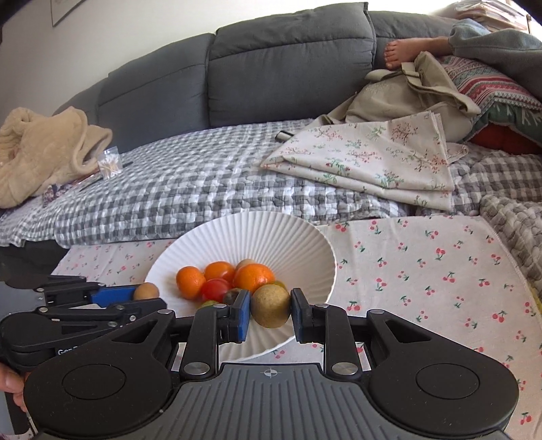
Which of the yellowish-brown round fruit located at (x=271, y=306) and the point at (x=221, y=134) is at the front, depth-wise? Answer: The yellowish-brown round fruit located at (x=271, y=306).
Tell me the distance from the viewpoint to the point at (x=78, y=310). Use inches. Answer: Approx. 5.3 in.
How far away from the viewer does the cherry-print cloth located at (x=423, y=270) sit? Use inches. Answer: Approx. 9.9 in.
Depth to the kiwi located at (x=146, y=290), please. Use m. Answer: Approx. 0.203 m.
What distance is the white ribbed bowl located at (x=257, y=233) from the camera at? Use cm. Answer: Approx. 33.2 cm.
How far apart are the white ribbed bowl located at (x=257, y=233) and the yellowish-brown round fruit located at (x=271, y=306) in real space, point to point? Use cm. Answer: Approx. 20.9 cm.
